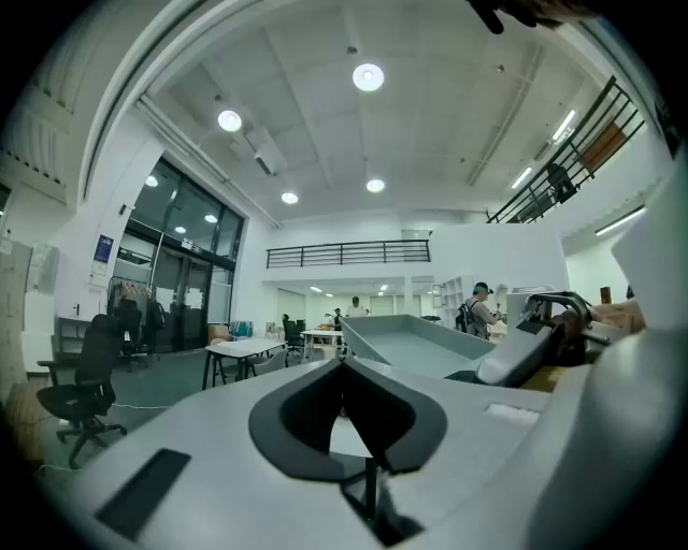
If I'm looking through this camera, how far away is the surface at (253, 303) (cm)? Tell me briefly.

Looking through the camera, the surface at (253, 303) is about 552.4cm away.

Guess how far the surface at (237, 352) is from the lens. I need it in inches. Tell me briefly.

The surface at (237, 352) appears at a camera distance of 64.0in.

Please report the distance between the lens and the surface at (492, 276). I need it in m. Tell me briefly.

The estimated depth of the surface at (492, 276) from the camera is 2.145m.

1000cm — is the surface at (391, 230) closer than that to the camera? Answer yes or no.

Yes

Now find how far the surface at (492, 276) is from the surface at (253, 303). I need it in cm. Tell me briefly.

The actual distance between the surface at (253, 303) and the surface at (492, 276) is close to 678.1cm.

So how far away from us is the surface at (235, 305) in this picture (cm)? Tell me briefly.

In this image, the depth of the surface at (235, 305) is roughly 477.4cm.

